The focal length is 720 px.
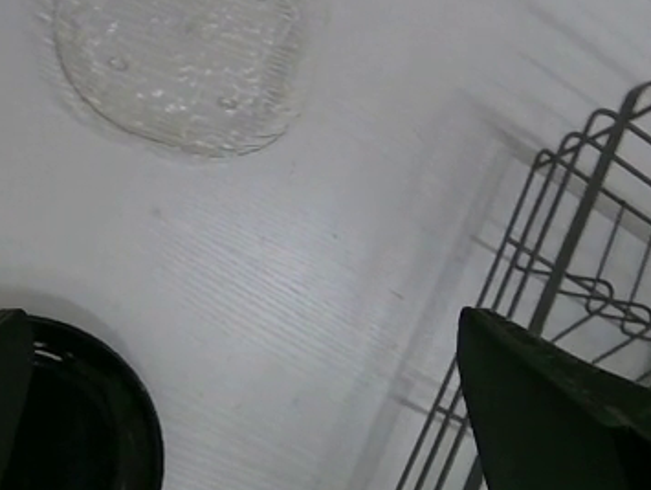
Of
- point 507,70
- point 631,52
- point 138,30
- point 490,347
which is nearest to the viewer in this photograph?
point 490,347

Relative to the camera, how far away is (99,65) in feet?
1.213

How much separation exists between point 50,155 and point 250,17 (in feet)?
0.445

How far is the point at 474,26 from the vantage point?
0.460m

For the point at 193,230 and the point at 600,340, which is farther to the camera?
the point at 600,340

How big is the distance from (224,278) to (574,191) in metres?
0.244

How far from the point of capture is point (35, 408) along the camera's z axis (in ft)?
1.131

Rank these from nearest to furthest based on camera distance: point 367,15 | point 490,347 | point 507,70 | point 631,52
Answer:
point 490,347
point 367,15
point 507,70
point 631,52

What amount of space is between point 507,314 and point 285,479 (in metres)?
0.174

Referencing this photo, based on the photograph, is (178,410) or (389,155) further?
(389,155)

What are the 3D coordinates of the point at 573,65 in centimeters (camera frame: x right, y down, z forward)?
(16.3, -11.9, 48.8)

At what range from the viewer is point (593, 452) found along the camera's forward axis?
8.9cm

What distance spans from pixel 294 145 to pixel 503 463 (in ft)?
1.009

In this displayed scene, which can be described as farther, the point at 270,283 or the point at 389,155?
the point at 389,155

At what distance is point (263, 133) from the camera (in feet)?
1.323

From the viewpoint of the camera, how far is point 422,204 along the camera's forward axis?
1.449 feet

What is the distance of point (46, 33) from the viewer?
0.360 meters

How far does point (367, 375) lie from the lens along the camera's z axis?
1.392ft

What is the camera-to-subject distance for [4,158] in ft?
1.149

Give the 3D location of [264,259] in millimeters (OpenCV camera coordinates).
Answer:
(-34, 8, 402)

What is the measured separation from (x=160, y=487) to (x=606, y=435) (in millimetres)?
321

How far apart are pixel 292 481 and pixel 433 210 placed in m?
0.181

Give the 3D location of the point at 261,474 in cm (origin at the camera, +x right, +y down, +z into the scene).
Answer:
(-3.6, 12.8, 39.7)
